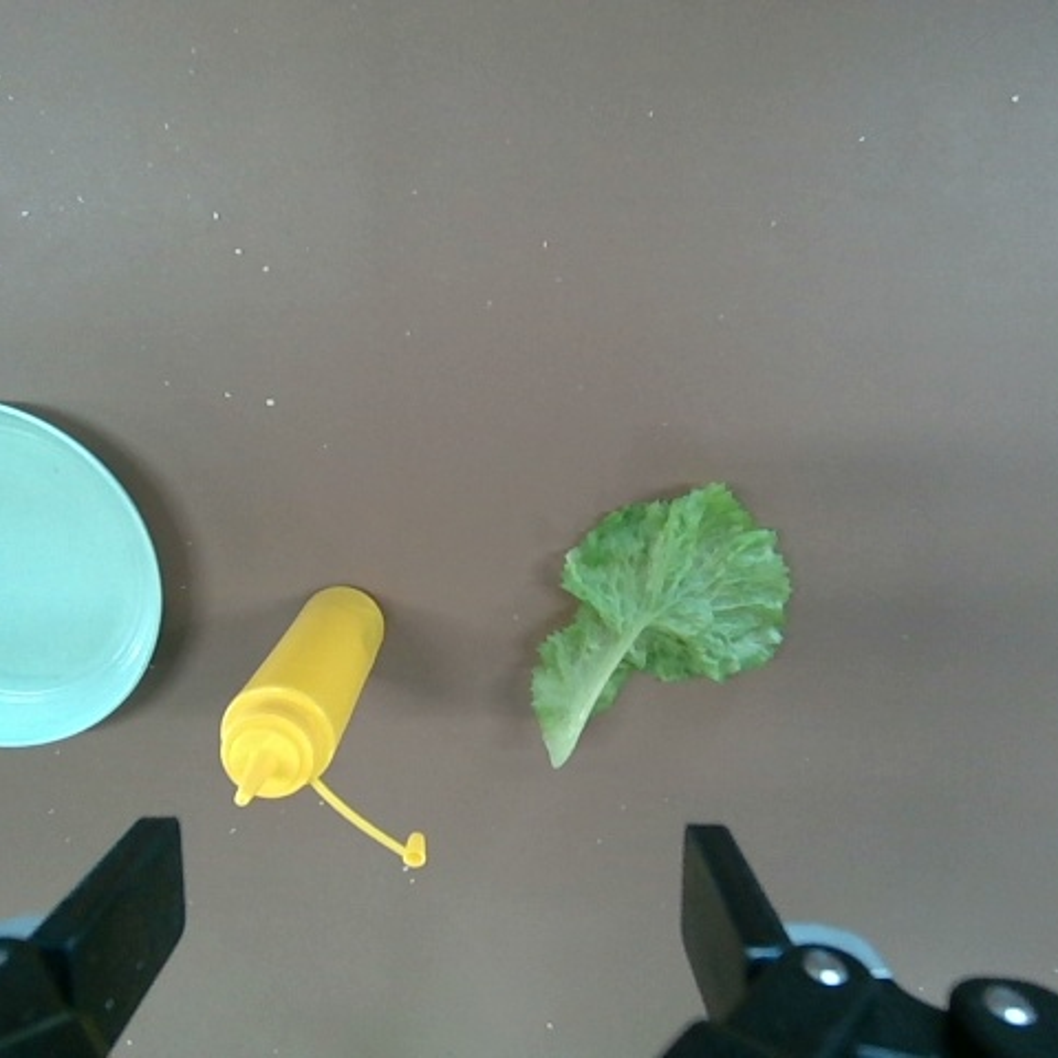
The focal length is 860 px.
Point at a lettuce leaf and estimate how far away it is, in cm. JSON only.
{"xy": [679, 583], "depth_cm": 45.5}
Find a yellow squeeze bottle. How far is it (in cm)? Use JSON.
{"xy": [287, 717], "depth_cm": 33.5}
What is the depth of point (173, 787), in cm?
51.6
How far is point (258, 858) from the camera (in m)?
0.53
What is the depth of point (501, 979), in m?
0.55
